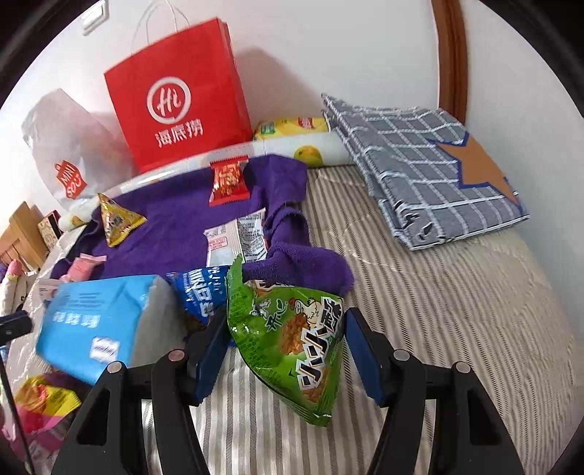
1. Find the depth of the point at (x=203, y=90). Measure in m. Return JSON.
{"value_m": 0.259}
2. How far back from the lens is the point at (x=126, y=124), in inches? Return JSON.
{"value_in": 10.8}
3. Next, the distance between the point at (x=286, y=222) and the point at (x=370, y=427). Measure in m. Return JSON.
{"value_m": 0.164}
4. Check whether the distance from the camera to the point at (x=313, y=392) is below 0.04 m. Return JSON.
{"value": false}
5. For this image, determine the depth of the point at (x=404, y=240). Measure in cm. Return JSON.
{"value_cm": 18.8}
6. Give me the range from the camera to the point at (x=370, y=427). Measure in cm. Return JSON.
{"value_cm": 10.1}
